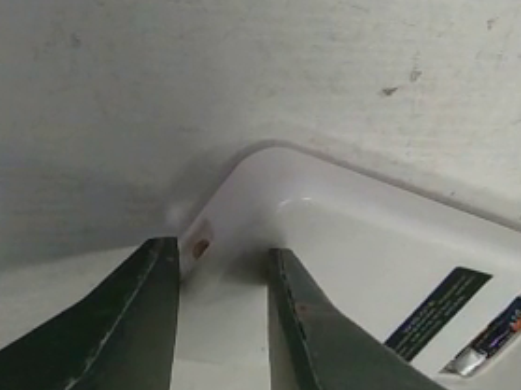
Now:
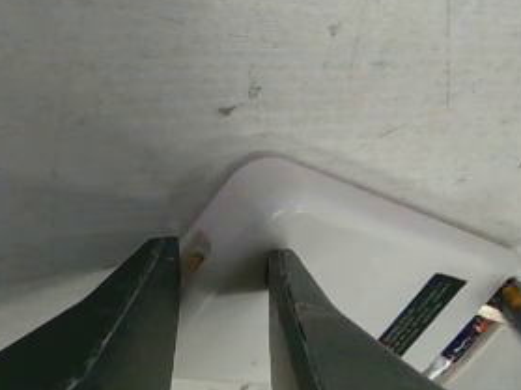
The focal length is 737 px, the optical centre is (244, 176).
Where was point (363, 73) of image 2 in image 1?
[508, 64]
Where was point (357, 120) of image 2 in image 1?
[496, 107]
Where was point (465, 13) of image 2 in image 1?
out of view
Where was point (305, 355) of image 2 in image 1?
on the gripper
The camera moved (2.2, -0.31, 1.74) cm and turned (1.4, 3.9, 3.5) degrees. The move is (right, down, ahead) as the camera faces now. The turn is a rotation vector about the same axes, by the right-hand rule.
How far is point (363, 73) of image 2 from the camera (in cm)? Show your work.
Match in image 1: (508, 64)
Lens distortion: small
Without the rotation = (508, 64) rotated by (-1.4, -3.9, -3.5) degrees = (445, 71)
Shift in x = 445 − 363 = 82 px
Pixels from centre = 445 − 244 = 201 px
Depth = (focal length × move right − pixels from centre × move ahead) ÷ shift = (737 × 2.2 − 201 × 1.74) ÷ 82 = (1621.4 − 349.74) ÷ 82 = 1271.66 ÷ 82 = 15.5 cm
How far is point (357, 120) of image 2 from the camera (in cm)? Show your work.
Match in image 1: (496, 107)
Lens distortion: small
Without the rotation = (496, 107) rotated by (-1.4, -3.9, -3.5) degrees = (437, 113)
Shift in x = 437 − 357 = 80 px
Pixels from centre = 437 − 244 = 193 px
Depth = (focal length × move right − pixels from centre × move ahead) ÷ shift = (737 × 2.2 − 193 × 1.74) ÷ 80 = (1621.4 − 335.82) ÷ 80 = 1285.58 ÷ 80 = 16.1 cm
